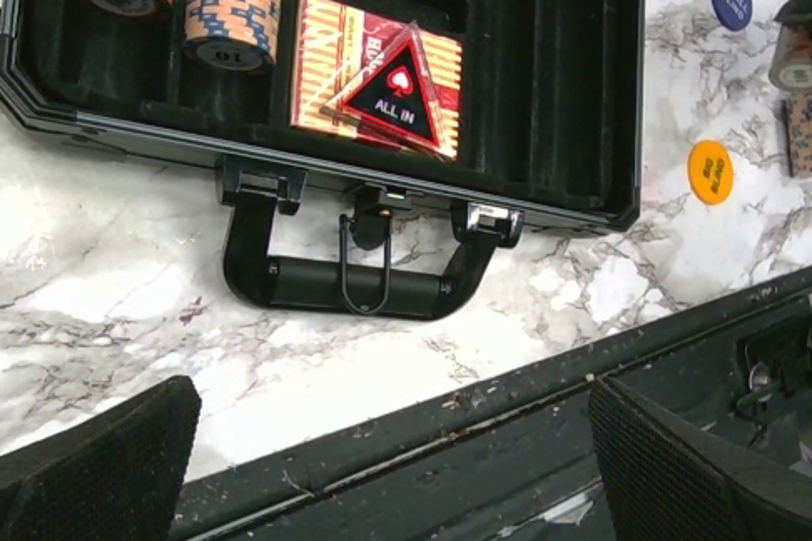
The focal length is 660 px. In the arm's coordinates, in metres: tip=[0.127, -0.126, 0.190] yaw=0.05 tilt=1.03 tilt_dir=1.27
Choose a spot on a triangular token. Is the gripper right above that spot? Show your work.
Triangular token: pixel (391, 99)
Going straight down, the gripper lands at: (214, 372)
Gap right in the picture ≈ 0.074 m
Gap up in the picture ≈ 0.131 m
Picture right, in the arm's axes = (cos(yaw), sin(yaw)) = (cos(0.05), sin(0.05)) = (0.999, 0.050)
Picture up, in the arm's axes = (-sin(yaw), cos(yaw)) = (-0.050, 0.999)
Move = gap right · picture right + gap up · picture up = 0.074 · (0.999, 0.050) + 0.131 · (-0.050, 0.999) = (0.067, 0.135) m
Goal = tip + move = (0.127, -0.126) + (0.067, 0.135) = (0.194, 0.009) m
Distance to move = √(0.067² + 0.135²) = 0.151 m
Lined up (within 0.02 m)? 0.151 ≥ 0.02, so no
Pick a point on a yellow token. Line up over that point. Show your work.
Yellow token: pixel (710, 171)
Going straight down, the gripper lands at: (214, 372)
Gap right in the picture ≈ 0.364 m
Gap up in the picture ≈ 0.144 m
Picture right, in the arm's axes = (cos(yaw), sin(yaw)) = (cos(0.05), sin(0.05)) = (0.999, 0.050)
Picture up, in the arm's axes = (-sin(yaw), cos(yaw)) = (-0.050, 0.999)
Move = gap right · picture right + gap up · picture up = 0.364 · (0.999, 0.050) + 0.144 · (-0.050, 0.999) = (0.356, 0.162) m
Goal = tip + move = (0.127, -0.126) + (0.356, 0.162) = (0.483, 0.036) m
Distance to move = √(0.356² + 0.162²) = 0.391 m
Lined up already (within 0.02 m)? 0.391 ≥ 0.02, so no
